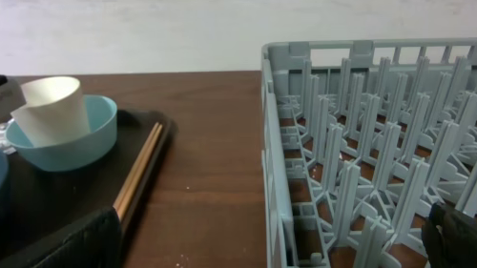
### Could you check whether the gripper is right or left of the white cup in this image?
right

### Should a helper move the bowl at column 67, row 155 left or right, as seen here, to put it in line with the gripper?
right

